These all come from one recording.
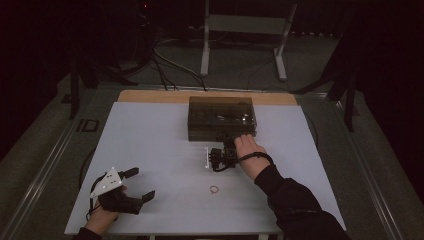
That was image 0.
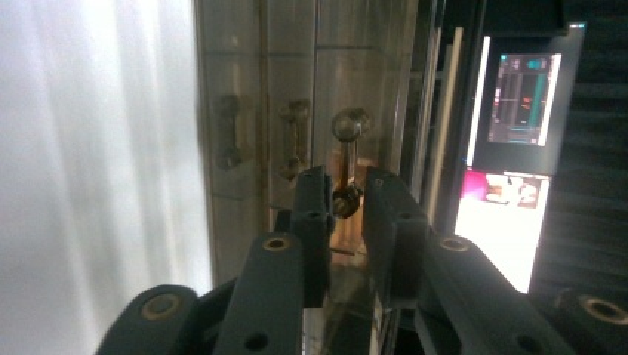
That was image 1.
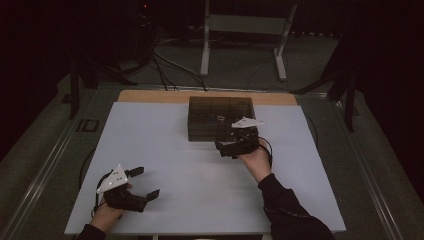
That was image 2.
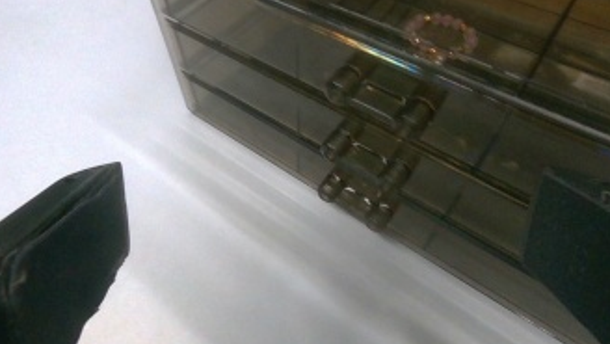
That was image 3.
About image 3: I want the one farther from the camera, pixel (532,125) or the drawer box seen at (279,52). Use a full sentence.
Comparing pixel (532,125) with the drawer box seen at (279,52), the object at greater depth is the drawer box seen at (279,52).

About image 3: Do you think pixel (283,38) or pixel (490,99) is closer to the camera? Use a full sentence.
Between pixel (283,38) and pixel (490,99), the one more in the foreground is pixel (490,99).

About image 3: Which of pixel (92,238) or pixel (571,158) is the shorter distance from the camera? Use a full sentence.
For pixel (92,238) versus pixel (571,158), closer to the camera is pixel (92,238).

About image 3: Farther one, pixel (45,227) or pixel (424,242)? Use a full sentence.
Of pixel (45,227) and pixel (424,242), the one with the larger depth is pixel (424,242).

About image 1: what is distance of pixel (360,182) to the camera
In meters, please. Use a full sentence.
The camera is separated from pixel (360,182) by 0.118m.

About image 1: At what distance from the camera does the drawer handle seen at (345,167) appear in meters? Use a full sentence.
The estimated depth of the drawer handle seen at (345,167) from the camera is 0.118m.

